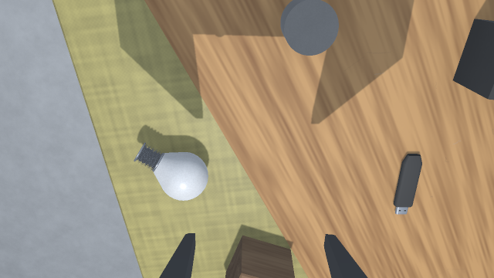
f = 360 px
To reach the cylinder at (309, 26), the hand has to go right.
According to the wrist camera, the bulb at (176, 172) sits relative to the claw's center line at 0.4 cm up.
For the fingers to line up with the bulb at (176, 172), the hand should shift 4.8 cm left.
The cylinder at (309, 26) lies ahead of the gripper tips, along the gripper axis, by 5.5 cm.
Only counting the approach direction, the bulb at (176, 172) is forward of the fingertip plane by 5.6 cm.
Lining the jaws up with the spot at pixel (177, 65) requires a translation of 4.7 cm left and 6.2 cm up.
